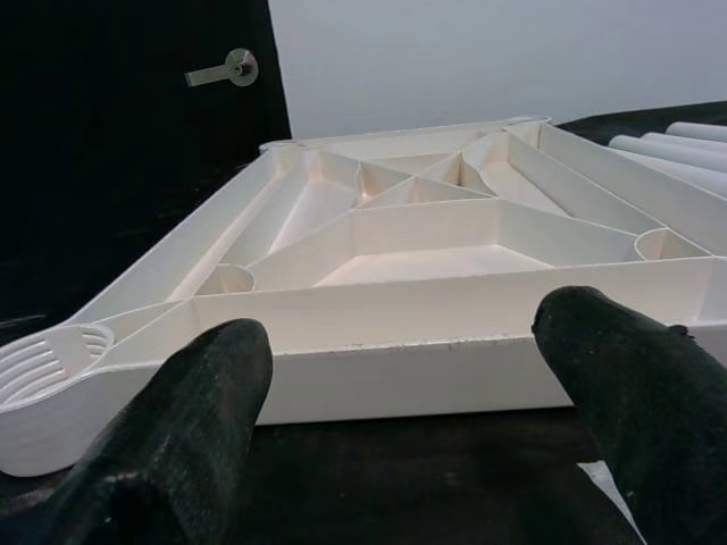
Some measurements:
Which of the spot at pixel (573,352) and the spot at pixel (139,312) is the camera farther from?
The spot at pixel (139,312)
How far apart, point to point, are the spot at pixel (258,224) and the spot at pixel (336,521)? In centimetres, please. Round it.
23 centimeters
Please estimate how far the spot at pixel (573,352) lies from the spot at pixel (139,312). In centimetres, please. Round it.
17 centimeters
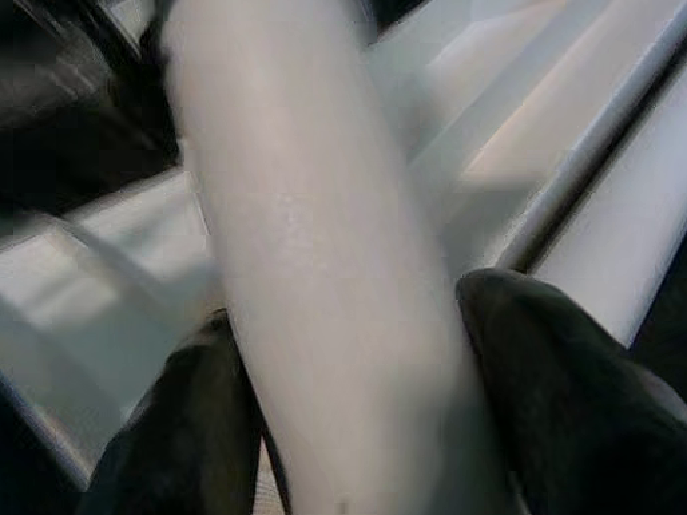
How far apart, point to point, are the spot at pixel (88,135) and the spot at pixel (286,419)? In centimetres, please. Round it.
4 centimeters
Please estimate how far the spot at pixel (271,357) lies from the spot at pixel (58,133). In centimetres, please. Round it.
4 centimeters
